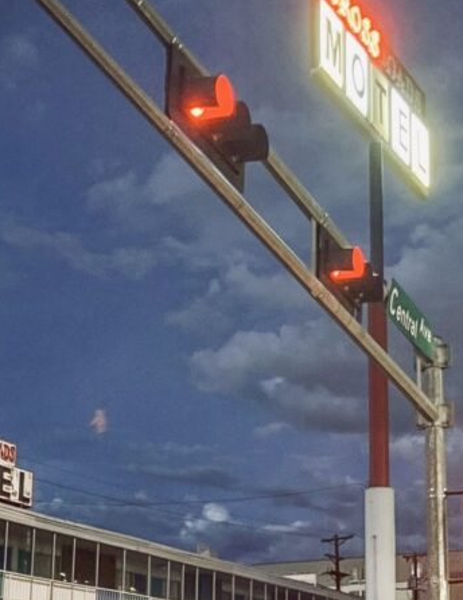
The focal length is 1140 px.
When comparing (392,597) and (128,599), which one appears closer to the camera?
(392,597)

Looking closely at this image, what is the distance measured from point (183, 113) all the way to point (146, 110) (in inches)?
17.8

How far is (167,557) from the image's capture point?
44880 mm

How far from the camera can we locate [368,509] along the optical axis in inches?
923

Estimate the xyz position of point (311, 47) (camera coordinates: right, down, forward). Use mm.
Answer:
(1061, -3284, 15161)

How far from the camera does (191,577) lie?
4672cm

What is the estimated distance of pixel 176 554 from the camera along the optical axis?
149 feet

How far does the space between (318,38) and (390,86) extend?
2.41m

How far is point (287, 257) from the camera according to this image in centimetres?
968

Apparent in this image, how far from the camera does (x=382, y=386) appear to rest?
24909 millimetres

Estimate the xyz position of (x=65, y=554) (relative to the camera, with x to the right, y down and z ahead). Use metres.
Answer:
(-5.73, 8.79, 39.01)

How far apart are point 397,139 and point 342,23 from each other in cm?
195

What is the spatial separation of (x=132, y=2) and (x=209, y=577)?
4255 centimetres

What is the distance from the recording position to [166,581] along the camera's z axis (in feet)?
147

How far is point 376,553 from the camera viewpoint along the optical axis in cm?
2302

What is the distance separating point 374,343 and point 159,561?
3514 cm

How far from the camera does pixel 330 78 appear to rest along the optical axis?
15.1 m

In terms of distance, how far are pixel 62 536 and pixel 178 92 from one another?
1285 inches

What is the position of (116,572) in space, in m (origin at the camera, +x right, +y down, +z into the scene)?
(-4.29, 10.15, 42.00)
